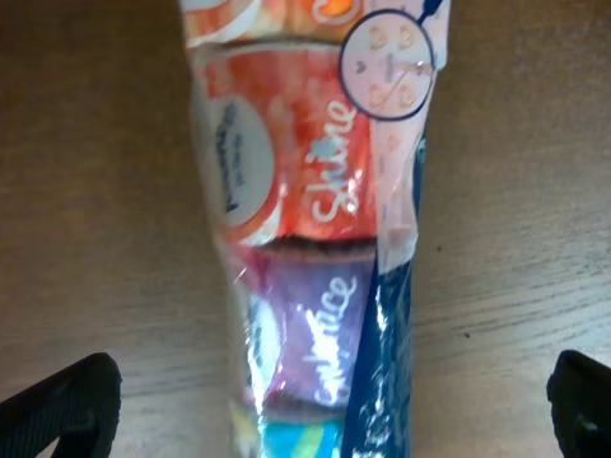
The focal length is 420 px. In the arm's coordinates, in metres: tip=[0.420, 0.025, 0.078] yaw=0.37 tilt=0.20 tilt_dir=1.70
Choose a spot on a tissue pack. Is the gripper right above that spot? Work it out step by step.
Tissue pack: pixel (311, 218)
Spot straight below the gripper: (341, 321)
Error right in the image ≈ -0.009 m
Error up in the image ≈ 0.031 m
Image right, in the arm's axes = (cos(yaw), sin(yaw)) = (cos(0.37), sin(0.37)) = (0.932, 0.362)
Image up, in the arm's axes = (-sin(yaw), cos(yaw)) = (-0.362, 0.932)
Move = error right · image right + error up · image up = -0.009 · (0.932, 0.362) + 0.031 · (-0.362, 0.932) = (-0.020, 0.026) m
New position = tip + move = (0.420, 0.025) + (-0.020, 0.026) = (0.400, 0.051) m
Distance to move = √((-0.020)² + 0.026²) = 0.033 m
Lined up (within 0.02 m)? 0.033 ≥ 0.02, so no
